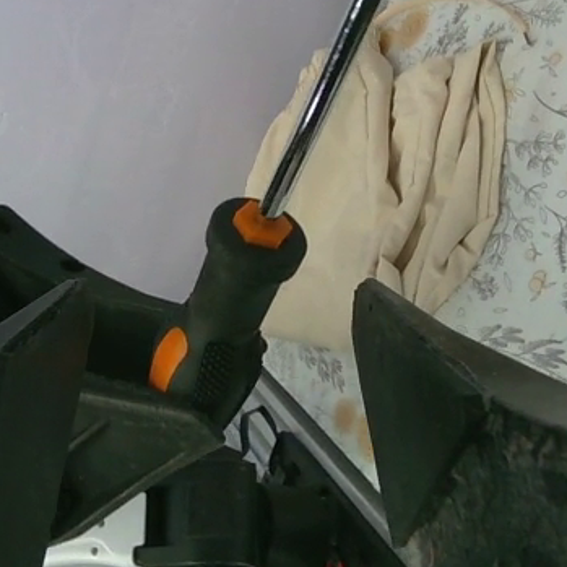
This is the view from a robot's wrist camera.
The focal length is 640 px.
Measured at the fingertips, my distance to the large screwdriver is 0.025 m.
